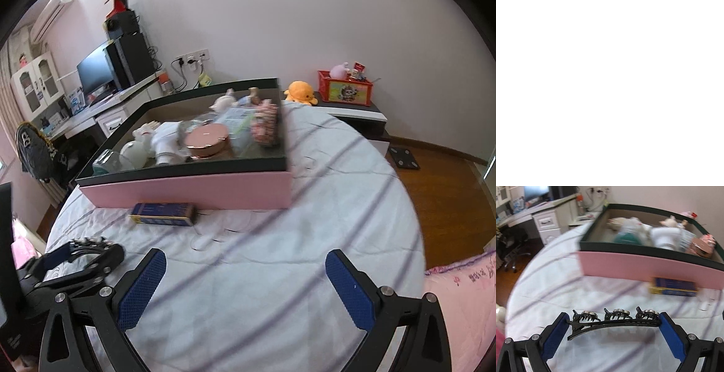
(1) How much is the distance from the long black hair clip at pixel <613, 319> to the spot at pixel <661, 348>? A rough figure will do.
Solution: 7 cm
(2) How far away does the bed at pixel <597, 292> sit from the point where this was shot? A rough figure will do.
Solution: 15 cm
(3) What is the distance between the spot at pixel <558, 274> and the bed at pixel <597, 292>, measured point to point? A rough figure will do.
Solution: 8 cm
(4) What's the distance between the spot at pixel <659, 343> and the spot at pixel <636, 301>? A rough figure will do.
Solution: 6 cm
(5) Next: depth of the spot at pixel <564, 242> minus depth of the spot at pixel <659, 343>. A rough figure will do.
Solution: 14 cm
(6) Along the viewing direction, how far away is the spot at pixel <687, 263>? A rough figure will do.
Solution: 12 cm
